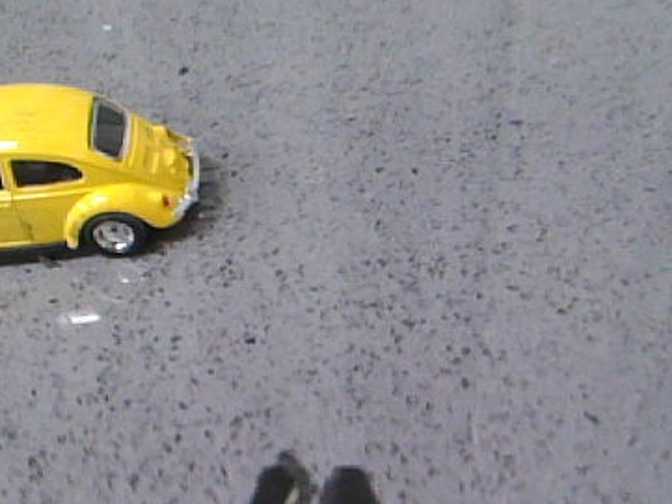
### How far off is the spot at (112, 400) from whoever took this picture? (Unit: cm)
23.5 centimeters

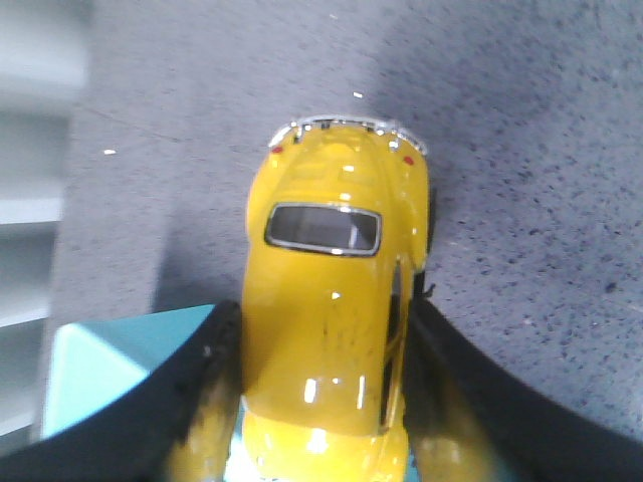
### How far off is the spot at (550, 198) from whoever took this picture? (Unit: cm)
22.3 centimeters

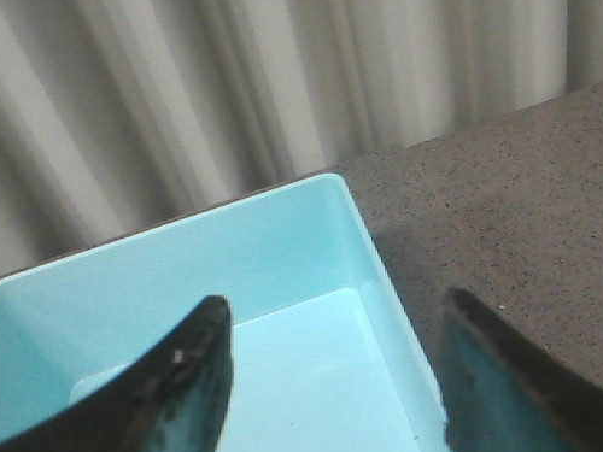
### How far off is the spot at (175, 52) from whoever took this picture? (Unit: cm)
49.8 centimeters

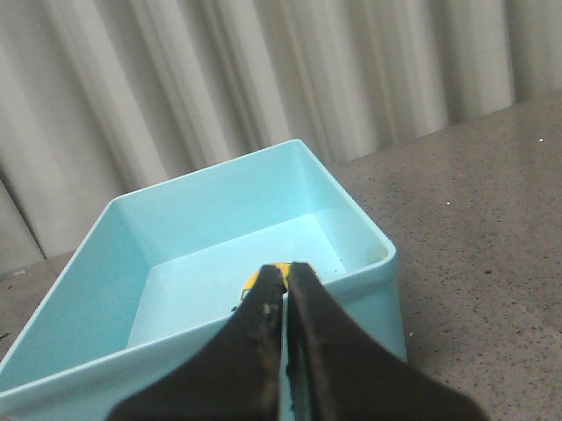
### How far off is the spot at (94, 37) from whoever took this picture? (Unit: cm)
61.3 centimeters

